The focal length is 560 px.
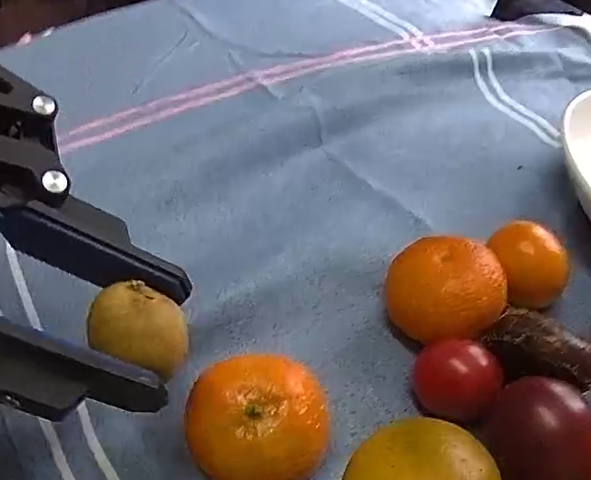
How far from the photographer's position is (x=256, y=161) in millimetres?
272

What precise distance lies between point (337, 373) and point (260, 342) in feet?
0.10

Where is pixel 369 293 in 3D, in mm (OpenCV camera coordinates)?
(29, 21, 216)

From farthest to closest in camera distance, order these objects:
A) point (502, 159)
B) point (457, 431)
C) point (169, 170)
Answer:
point (502, 159) > point (169, 170) > point (457, 431)

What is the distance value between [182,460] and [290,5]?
383mm

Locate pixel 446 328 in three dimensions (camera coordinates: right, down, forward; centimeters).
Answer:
(5.1, 3.0, 18.3)

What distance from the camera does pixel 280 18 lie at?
42.2 centimetres

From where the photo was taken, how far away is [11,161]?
0.440 feet

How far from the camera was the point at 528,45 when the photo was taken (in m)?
0.43

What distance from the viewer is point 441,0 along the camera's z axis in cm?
48.6

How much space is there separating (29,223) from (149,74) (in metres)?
0.24

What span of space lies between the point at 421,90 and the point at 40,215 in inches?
10.16

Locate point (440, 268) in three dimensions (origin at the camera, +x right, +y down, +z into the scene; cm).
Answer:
(5.0, 0.9, 18.8)

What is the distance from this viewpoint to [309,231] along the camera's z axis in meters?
0.24

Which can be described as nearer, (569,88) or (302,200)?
(302,200)

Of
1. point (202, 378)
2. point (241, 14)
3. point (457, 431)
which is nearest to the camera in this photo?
point (457, 431)

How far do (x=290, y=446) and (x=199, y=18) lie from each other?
0.37m

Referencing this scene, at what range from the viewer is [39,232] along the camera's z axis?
0.447 feet

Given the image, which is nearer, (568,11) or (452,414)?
(452,414)

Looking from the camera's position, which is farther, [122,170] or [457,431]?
[122,170]

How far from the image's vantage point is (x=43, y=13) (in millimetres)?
2627

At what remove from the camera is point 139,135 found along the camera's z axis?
0.30 m

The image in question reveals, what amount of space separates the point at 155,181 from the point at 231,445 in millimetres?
152
